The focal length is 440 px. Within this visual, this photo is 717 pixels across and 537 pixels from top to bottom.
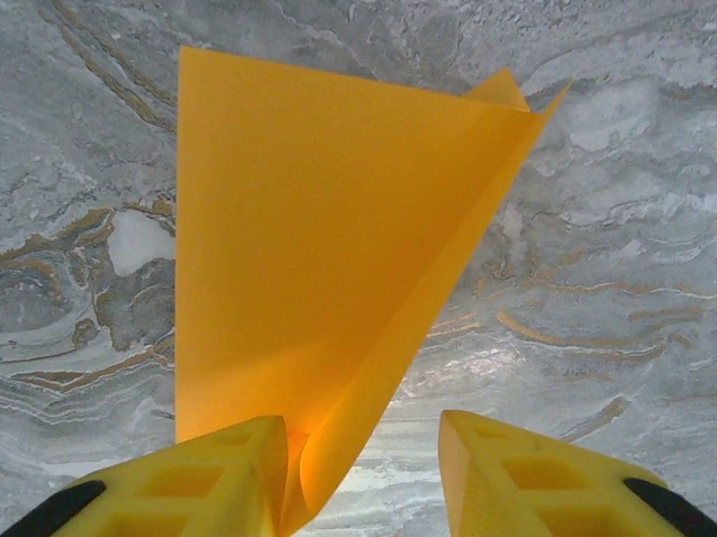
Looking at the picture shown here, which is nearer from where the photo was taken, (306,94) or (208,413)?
(306,94)

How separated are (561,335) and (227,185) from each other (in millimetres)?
106

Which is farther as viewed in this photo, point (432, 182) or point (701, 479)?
point (701, 479)

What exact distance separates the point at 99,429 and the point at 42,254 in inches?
2.27

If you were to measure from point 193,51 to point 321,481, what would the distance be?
120mm

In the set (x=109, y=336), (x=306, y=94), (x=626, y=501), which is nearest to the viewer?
(x=626, y=501)

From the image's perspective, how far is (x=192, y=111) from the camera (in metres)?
0.11

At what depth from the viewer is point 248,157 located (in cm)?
11.5

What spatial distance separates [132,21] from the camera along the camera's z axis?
11.0 cm

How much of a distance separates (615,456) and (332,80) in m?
0.15

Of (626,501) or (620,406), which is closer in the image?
(626,501)

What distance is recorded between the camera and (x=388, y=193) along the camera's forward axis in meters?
0.12

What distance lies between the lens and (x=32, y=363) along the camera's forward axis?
0.13 meters

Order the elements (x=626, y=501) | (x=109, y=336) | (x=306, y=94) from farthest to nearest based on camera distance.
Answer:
(x=109, y=336) → (x=306, y=94) → (x=626, y=501)

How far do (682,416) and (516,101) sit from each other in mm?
113

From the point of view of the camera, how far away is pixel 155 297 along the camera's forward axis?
5.03 inches

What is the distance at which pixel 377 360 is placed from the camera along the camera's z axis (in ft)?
0.42

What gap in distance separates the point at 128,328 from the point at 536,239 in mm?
122

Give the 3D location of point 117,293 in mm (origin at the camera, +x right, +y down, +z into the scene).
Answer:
(-70, 7, 127)

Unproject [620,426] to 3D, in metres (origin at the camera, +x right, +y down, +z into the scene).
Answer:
(0.084, 0.051, 0.139)

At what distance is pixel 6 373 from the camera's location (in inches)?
5.26

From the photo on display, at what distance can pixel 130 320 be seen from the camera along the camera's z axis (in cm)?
13.0

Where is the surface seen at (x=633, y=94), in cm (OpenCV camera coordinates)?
(7.3, -4.6, 11.5)
